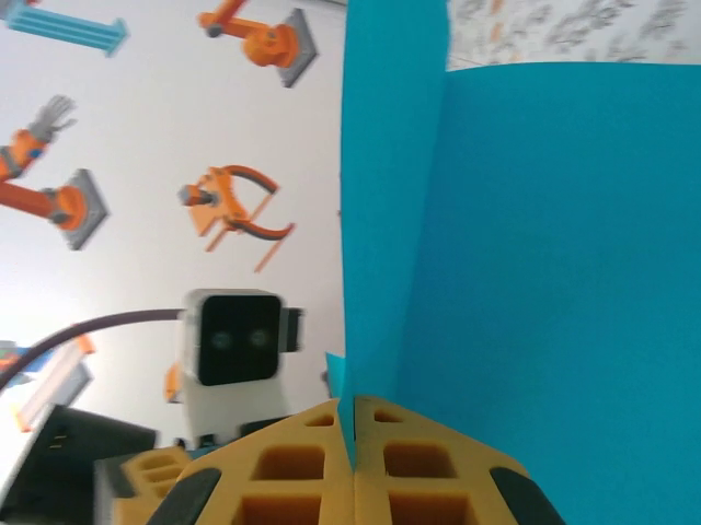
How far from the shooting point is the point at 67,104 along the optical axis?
616mm

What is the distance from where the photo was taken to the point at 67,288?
63.7 cm

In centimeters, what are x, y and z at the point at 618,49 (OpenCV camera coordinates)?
(18.5, -14.7, 29.7)

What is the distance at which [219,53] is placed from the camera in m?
0.657

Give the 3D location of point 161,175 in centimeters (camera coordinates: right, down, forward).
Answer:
(-28.9, -13.1, 65.3)

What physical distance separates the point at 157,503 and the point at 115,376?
24.75 inches

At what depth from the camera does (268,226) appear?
2.270 feet

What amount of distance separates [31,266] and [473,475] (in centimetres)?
74.1

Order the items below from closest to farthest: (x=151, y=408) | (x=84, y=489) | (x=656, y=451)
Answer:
(x=656, y=451), (x=84, y=489), (x=151, y=408)

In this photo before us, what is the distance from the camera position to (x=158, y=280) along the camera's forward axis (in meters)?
0.664

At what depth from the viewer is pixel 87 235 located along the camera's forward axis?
0.636m

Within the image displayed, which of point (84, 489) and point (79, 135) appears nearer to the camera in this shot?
point (84, 489)

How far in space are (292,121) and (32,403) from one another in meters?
0.578

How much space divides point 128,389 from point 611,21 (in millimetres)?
739

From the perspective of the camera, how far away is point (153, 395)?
0.672 metres

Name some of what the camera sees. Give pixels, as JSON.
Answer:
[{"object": "paper", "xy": [548, 273]}]

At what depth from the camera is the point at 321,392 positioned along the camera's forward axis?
731 mm
